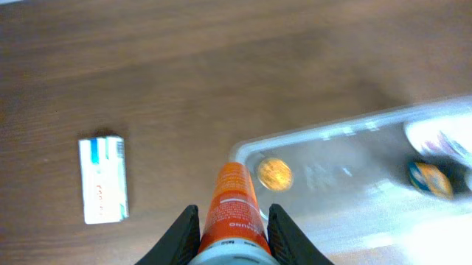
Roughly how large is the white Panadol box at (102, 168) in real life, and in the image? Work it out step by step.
Physical size ≈ 12.3 cm
Endpoints: (100, 137), (107, 222)
Size in pixels = √((107 - 100)² + (222 - 137)²) = 85 px
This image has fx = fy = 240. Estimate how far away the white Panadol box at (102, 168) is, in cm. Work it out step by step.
Distance from the camera = focal length · physical size / size in pixels = 240 · 12.3 / 85 = 34.7 cm
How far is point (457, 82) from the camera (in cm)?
36.6
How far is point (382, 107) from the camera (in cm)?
36.7
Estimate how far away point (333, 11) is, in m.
0.382
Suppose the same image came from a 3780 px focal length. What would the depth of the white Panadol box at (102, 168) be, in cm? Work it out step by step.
Distance from the camera = focal length · physical size / size in pixels = 3780 · 12.3 / 85 = 547.0 cm
